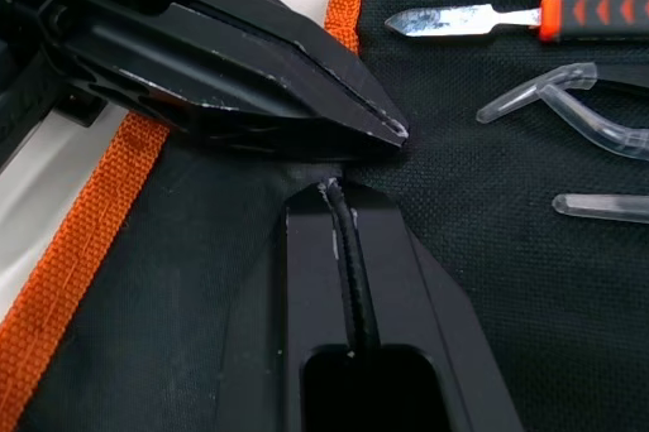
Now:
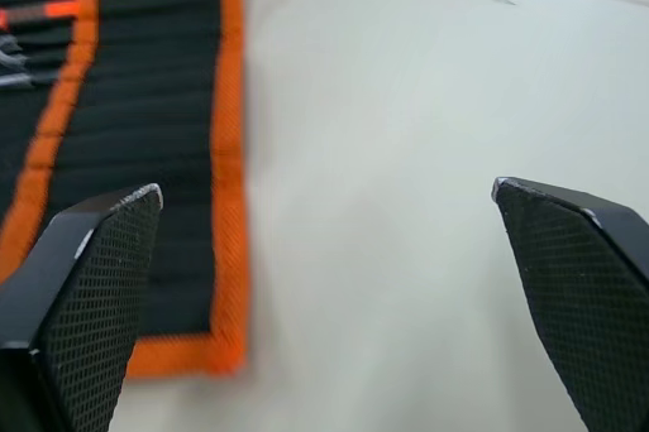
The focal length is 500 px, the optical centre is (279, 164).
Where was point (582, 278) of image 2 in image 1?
on the gripper
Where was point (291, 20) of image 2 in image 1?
out of view
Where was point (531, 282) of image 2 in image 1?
on the gripper
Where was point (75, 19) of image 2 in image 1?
out of view
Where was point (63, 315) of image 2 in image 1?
on the gripper
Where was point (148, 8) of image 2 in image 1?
out of view
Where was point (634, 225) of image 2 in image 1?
on the gripper
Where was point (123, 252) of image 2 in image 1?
on the gripper
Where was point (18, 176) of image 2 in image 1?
out of view
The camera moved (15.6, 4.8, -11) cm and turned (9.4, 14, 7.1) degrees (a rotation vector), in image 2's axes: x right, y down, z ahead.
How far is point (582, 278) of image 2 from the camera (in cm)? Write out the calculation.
In image 1: it moves with the camera, so can't triangulate
Depth ≈ 7.3 cm
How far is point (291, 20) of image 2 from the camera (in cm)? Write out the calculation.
In image 1: out of view, so can't triangulate
Depth ≈ 21.1 cm
